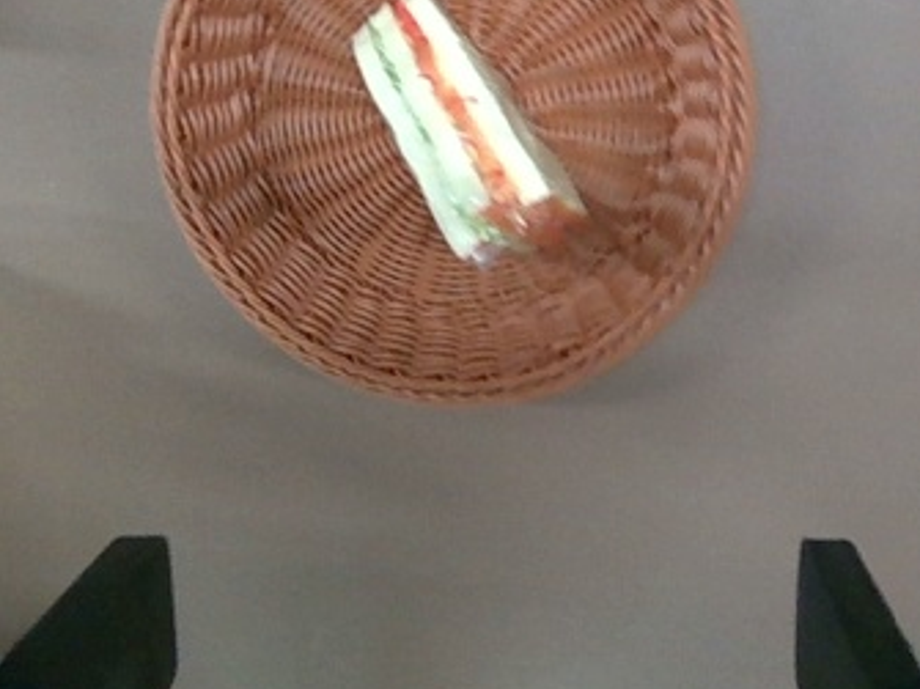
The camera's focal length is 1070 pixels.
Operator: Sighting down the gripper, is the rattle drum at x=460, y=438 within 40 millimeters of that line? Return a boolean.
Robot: No rattle drum in this image.
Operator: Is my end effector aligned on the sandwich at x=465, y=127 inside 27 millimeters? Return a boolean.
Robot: False
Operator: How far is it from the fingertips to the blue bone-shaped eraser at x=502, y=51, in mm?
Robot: Not found.
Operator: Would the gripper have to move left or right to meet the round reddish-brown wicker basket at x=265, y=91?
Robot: Left.
